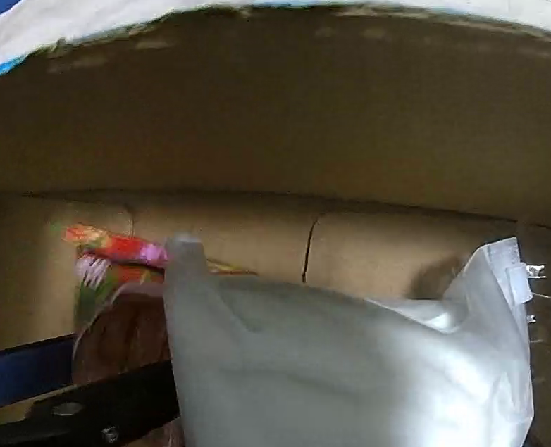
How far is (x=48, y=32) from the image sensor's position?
0.23 meters

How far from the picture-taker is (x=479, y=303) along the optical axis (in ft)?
0.34

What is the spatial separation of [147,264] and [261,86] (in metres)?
0.09

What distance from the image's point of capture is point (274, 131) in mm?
101

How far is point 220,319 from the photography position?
0.10 m

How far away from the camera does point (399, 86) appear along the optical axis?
0.07 m

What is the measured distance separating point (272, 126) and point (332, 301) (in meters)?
0.04

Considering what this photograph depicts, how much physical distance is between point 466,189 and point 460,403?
2.43 inches

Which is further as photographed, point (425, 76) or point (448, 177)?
point (448, 177)

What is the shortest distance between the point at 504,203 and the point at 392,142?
5.1 centimetres

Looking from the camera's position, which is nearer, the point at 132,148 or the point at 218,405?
the point at 218,405

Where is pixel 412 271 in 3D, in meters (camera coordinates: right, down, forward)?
(0.048, 0.016, 0.146)

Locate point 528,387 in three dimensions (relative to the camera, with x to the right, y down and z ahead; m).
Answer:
(0.063, 0.040, 0.089)

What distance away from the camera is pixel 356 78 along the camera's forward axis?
7.0 centimetres

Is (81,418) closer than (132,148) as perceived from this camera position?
Yes

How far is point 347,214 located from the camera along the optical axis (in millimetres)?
155

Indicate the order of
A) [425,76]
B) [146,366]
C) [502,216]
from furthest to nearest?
[502,216]
[146,366]
[425,76]

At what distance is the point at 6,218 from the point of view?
210 millimetres

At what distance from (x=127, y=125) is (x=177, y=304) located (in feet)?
0.16

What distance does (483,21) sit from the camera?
0.05 m

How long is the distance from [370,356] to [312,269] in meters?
0.07

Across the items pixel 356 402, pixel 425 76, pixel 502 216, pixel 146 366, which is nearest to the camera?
pixel 425 76

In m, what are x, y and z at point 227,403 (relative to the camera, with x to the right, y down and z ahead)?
(-0.012, 0.040, 0.093)
